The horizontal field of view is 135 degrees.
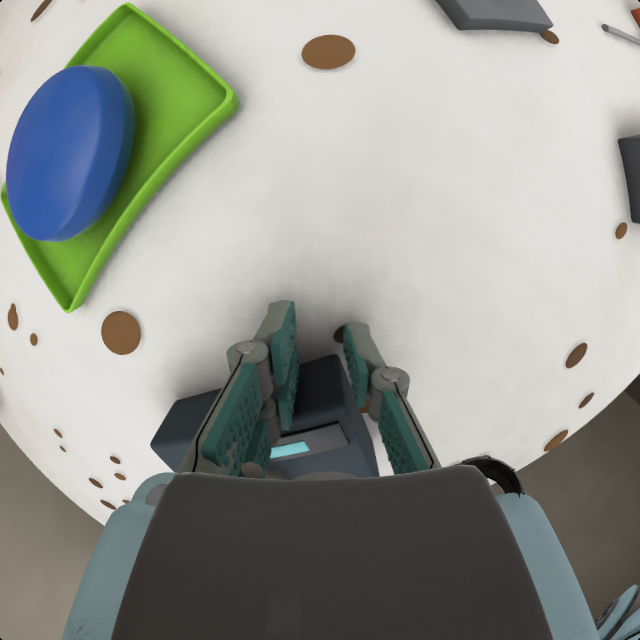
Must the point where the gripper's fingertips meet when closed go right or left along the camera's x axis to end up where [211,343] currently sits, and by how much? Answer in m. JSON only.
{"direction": "left", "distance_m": 0.069}

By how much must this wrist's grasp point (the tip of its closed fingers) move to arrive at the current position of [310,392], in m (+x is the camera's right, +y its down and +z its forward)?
(-0.005, 0.020, 0.004)

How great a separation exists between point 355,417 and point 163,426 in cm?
12.5

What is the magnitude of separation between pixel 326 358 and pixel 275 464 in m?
0.069

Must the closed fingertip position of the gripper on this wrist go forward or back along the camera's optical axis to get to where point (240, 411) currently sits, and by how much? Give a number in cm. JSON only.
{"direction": "back", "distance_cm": 6.3}

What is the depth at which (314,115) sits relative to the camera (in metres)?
0.111

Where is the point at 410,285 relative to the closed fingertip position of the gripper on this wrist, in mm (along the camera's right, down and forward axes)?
(51, -37, 17)

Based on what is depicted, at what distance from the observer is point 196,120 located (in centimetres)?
10.6

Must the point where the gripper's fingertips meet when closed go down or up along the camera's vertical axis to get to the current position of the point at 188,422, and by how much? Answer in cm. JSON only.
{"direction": "down", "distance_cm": 4.6}

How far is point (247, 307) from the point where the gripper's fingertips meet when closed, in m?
0.053

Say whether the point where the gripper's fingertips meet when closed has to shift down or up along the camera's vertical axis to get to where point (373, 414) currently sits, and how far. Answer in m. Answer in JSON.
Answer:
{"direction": "down", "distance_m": 0.020}

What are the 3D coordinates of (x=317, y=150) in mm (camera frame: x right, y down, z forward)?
(-1, -86, 119)

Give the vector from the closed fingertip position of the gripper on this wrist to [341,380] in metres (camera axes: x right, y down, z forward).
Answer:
(0.011, 0.015, 0.007)

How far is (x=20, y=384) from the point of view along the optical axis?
0.188m

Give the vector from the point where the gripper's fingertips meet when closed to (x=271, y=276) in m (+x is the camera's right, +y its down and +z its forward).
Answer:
(-0.027, -0.041, 0.014)

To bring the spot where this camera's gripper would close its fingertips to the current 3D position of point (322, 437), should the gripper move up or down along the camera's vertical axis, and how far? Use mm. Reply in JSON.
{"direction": "down", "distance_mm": 40}

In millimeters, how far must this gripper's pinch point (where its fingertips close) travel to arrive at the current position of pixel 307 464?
64

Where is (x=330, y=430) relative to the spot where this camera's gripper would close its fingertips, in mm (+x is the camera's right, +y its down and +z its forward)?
(5, 35, -10)

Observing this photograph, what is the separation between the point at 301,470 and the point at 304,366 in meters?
0.062

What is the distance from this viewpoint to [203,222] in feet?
0.435
